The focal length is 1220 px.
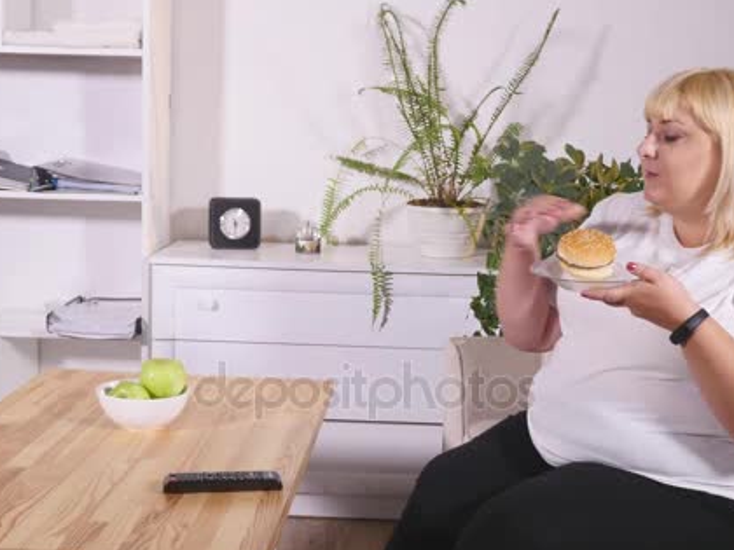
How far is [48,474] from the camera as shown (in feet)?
5.93

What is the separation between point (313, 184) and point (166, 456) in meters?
1.59

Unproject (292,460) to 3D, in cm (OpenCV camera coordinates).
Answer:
(-12, 29, 192)

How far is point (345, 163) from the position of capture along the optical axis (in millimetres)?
3261

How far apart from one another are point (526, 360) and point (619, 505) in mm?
834

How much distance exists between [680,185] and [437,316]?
4.23ft

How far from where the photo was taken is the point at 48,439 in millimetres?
1976

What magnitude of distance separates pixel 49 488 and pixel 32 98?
1864 mm

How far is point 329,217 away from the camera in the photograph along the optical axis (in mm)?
3284

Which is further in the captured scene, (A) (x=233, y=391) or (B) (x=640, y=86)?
(B) (x=640, y=86)

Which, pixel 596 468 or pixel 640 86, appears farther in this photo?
pixel 640 86

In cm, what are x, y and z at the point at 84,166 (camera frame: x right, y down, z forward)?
(-76, -29, 328)

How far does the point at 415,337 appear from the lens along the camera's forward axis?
3058 millimetres

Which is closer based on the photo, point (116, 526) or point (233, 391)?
point (116, 526)

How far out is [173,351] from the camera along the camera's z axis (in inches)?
121

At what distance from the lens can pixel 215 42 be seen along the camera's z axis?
3.34m

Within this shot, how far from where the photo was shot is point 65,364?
3.49m

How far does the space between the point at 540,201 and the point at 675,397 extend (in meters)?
0.40

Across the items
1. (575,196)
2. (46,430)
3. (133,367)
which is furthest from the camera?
(133,367)

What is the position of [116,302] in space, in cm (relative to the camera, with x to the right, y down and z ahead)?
(-68, 8, 331)

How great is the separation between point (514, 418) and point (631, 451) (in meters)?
0.36

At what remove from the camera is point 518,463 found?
199 cm

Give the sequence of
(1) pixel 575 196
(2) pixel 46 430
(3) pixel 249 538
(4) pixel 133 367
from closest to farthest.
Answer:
1. (3) pixel 249 538
2. (2) pixel 46 430
3. (1) pixel 575 196
4. (4) pixel 133 367
